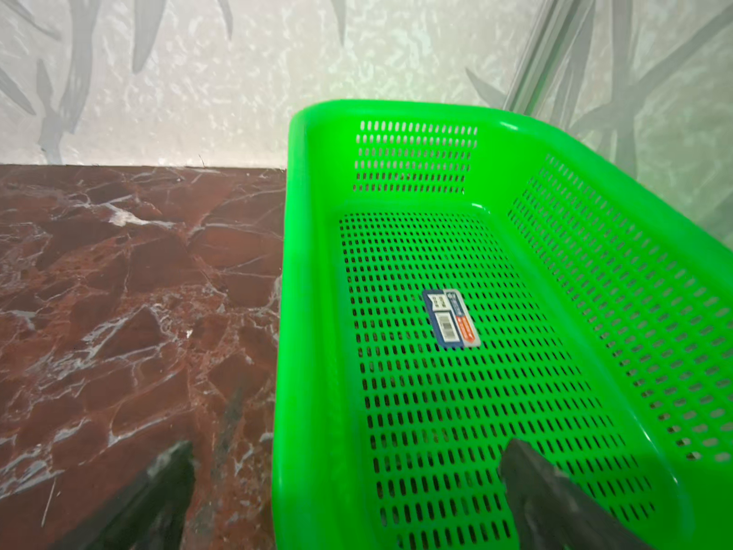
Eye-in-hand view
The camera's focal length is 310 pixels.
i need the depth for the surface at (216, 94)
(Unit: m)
0.367 m
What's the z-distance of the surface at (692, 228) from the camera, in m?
0.220 m
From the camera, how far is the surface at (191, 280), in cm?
25.8 cm
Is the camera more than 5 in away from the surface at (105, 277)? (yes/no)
yes
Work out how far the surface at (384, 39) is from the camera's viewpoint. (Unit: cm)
36.8 cm
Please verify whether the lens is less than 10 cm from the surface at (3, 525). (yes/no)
no
